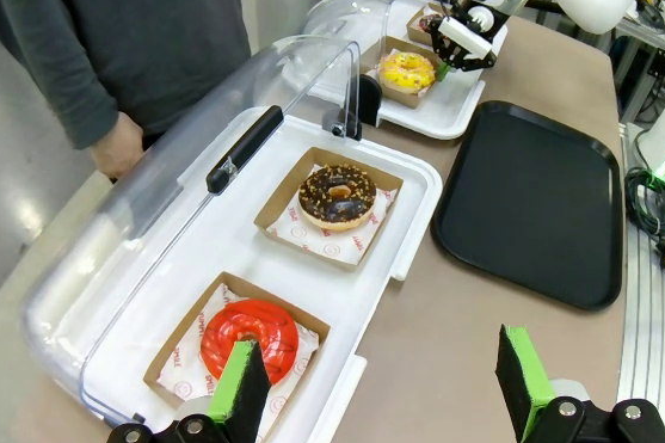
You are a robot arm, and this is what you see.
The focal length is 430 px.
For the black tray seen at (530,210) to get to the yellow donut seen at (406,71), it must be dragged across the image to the left.
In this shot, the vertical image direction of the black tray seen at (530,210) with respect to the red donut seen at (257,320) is up.
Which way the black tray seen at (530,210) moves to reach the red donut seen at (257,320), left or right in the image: left.
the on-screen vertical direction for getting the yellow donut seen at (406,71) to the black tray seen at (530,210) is down
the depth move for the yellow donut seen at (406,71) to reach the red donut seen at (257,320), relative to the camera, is closer
